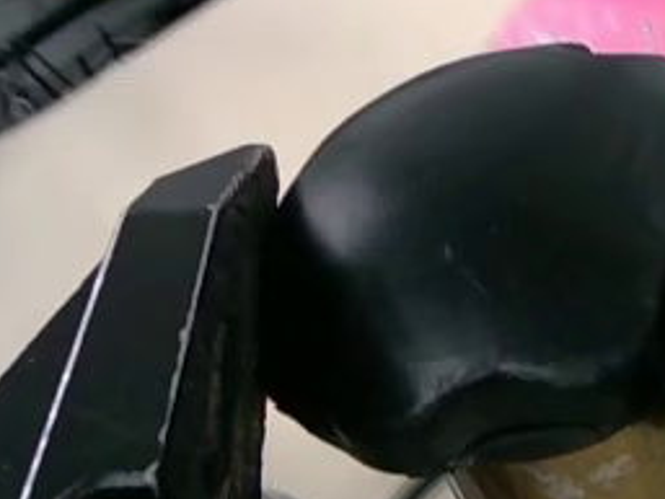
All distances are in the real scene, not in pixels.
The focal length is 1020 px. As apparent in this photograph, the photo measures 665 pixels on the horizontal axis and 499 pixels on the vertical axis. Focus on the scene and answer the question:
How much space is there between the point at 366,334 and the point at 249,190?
0.02 metres

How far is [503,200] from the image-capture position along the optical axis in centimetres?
7.8

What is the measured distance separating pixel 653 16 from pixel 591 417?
0.20 meters

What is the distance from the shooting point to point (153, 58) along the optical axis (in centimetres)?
73.2

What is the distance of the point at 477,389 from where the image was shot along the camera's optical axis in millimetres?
73

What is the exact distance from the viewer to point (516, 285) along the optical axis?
0.07 meters

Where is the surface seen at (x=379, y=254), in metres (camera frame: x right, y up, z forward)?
(0.004, 0.000, 0.079)

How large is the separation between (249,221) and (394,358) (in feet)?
0.06

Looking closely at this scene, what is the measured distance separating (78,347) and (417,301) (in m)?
0.03

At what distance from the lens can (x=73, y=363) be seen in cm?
6.7

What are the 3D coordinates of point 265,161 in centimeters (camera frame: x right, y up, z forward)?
(-0.6, 0.8, 9.4)

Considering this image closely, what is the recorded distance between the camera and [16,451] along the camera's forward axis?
0.06m

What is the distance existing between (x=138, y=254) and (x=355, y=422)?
21 millimetres

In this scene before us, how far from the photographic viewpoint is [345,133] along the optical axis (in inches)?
3.64

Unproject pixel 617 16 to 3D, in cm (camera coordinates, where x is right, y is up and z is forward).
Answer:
(7.3, 5.9, 25.3)

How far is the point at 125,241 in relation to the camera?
75mm

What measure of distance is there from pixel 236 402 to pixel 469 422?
17 millimetres

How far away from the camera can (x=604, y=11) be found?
10.10 inches
